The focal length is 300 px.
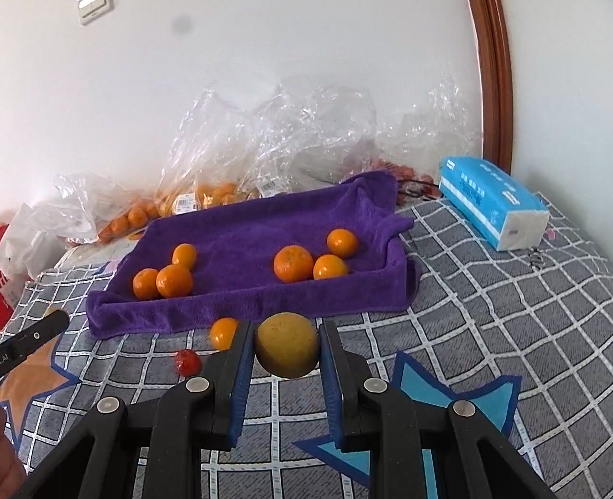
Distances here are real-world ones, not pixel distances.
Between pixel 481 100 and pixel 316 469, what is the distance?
699 mm

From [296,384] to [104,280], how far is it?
0.35 m

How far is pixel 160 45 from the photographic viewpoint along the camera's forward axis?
0.43 meters

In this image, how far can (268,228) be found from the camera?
0.41m

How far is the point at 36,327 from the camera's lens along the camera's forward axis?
15.3 cm

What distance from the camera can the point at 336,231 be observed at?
13.10 inches

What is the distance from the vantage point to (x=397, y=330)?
0.24 meters

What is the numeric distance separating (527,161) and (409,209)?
0.34 metres

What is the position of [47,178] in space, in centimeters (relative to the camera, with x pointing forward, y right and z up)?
(53.4, -66.8, 19.2)

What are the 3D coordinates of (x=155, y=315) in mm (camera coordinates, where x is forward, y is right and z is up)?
(266, -151, -66)

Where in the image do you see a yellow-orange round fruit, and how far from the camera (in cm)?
(287,343), 10.3 cm

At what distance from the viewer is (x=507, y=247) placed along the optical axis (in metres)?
0.29

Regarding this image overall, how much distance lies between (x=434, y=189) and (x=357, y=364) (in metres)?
0.44

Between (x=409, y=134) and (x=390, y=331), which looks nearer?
(x=390, y=331)

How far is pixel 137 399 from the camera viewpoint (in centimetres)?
20.4

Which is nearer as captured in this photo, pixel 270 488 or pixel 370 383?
pixel 370 383

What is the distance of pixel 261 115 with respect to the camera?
48.4cm

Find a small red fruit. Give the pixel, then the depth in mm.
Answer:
(187, 362), 224 mm
